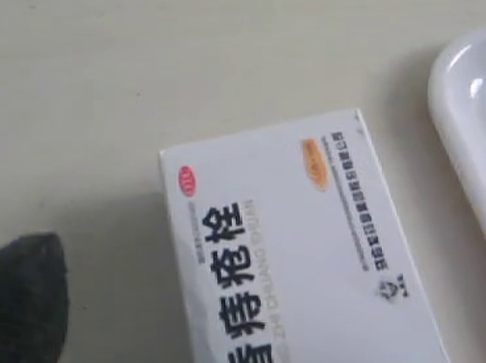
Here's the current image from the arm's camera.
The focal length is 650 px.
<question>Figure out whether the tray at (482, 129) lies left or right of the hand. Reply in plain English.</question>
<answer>Relative to the gripper, the tray is on the right.</answer>
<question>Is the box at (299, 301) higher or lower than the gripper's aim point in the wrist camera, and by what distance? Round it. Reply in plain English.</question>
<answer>The TCP, moving up or down in the tool frame to center on the box, needs to go 2 cm down.</answer>
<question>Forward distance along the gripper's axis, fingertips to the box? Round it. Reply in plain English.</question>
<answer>Counting only the direction the gripper points, the box is ahead of the jaw tips by 2 cm.</answer>
